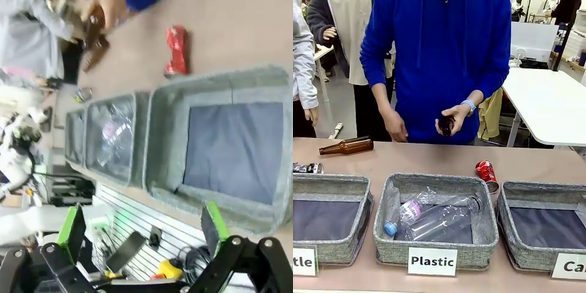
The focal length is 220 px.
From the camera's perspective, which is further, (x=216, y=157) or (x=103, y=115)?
(x=103, y=115)

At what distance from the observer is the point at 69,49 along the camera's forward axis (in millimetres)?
1081

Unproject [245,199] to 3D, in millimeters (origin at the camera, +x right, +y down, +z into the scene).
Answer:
(168, 88, 342)

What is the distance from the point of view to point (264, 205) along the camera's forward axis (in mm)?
310

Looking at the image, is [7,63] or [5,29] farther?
[7,63]

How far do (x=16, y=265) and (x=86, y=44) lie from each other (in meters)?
1.155

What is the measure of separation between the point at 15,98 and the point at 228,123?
490.6 cm

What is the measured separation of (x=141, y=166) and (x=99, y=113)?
0.311m

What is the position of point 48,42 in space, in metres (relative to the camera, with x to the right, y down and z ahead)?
(-0.513, -0.559, 0.999)

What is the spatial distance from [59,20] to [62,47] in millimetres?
153

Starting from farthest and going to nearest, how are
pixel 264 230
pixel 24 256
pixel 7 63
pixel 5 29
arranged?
pixel 7 63, pixel 5 29, pixel 264 230, pixel 24 256

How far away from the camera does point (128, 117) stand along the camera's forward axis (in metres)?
0.630

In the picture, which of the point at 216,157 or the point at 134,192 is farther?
the point at 134,192

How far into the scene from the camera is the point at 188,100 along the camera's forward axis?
1.485 ft

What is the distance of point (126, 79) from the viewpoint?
70.5 centimetres

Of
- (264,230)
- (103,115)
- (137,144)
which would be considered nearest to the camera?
(264,230)

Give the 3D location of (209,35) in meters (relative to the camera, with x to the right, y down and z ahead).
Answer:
(0.140, -0.245, 0.433)

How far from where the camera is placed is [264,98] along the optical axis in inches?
12.70

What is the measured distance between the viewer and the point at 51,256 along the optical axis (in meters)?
0.085

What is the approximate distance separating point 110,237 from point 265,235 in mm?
884

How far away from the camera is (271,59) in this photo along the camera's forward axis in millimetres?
319

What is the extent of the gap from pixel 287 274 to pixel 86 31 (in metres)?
1.238

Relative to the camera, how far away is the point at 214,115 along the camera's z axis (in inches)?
16.04
